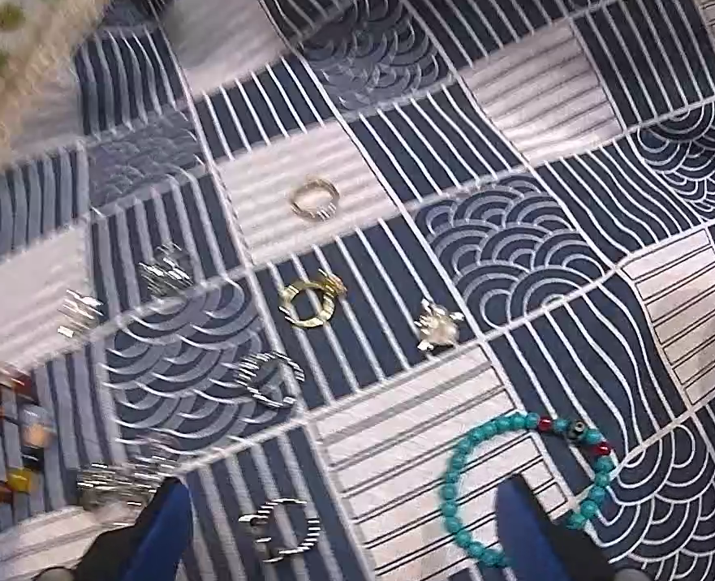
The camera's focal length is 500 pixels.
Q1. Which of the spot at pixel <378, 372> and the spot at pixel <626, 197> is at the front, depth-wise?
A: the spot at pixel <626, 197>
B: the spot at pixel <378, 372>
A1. B: the spot at pixel <378, 372>

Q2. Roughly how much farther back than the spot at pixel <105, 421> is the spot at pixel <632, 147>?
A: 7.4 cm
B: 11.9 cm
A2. A: 7.4 cm

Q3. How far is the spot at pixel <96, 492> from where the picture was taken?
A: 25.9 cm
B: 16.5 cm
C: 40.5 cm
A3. B: 16.5 cm

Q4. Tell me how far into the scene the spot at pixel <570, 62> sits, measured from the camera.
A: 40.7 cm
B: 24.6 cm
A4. B: 24.6 cm

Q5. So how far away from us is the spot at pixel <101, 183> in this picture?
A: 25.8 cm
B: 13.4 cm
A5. A: 25.8 cm

